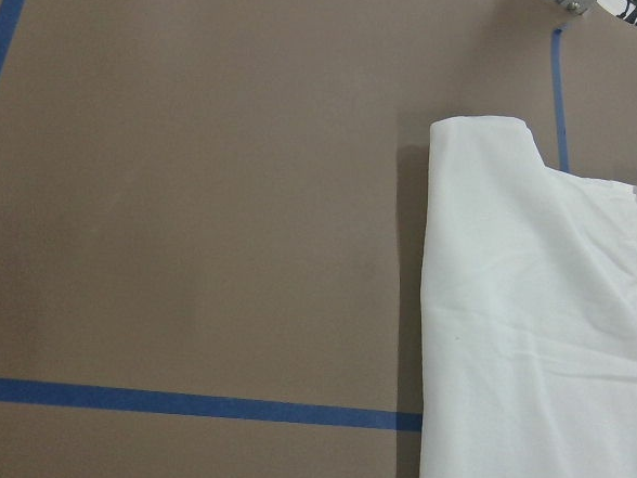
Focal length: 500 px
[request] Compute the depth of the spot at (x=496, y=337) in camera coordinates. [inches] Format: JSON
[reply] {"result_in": 12}
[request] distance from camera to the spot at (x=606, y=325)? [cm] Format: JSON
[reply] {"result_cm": 36}
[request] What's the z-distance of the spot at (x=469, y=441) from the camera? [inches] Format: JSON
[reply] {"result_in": 11}
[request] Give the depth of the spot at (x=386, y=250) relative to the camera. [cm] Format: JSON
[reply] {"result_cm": 32}
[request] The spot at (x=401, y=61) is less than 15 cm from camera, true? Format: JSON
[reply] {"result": false}
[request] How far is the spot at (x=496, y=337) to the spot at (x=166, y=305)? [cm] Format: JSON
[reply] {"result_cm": 20}
